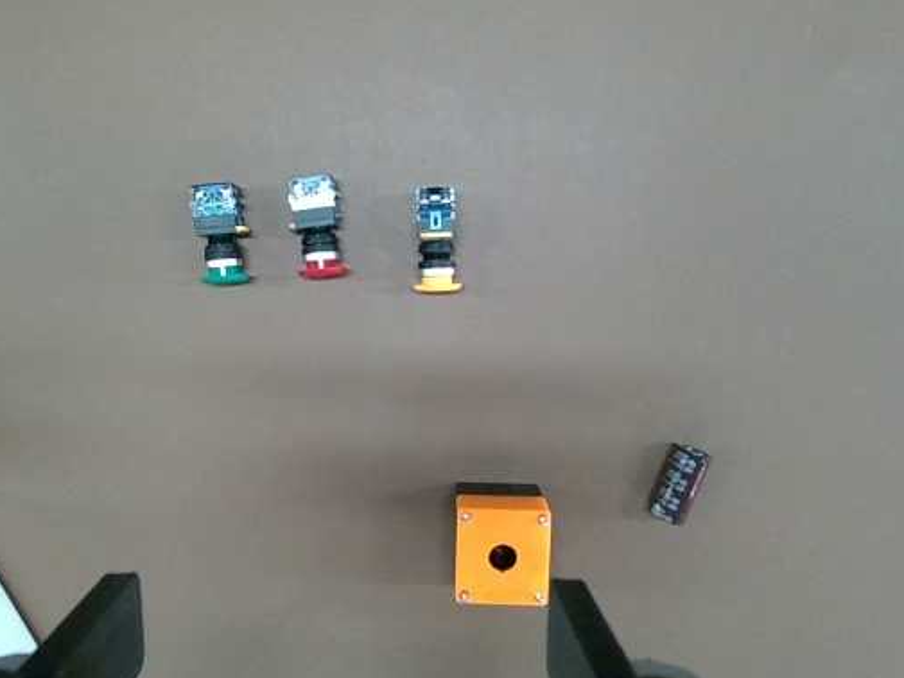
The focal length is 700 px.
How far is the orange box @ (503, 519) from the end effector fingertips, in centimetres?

38.9 centimetres

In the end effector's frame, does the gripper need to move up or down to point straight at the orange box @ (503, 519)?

down

